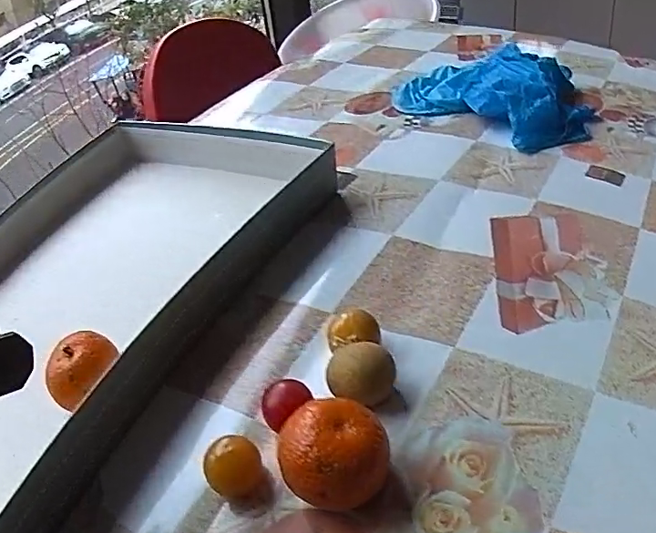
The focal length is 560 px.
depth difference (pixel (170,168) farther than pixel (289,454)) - 9.6in
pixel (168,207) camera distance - 14.6in
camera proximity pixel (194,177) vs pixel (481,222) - pixel (481,222)
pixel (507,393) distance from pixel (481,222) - 4.8in
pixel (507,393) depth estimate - 8.3in
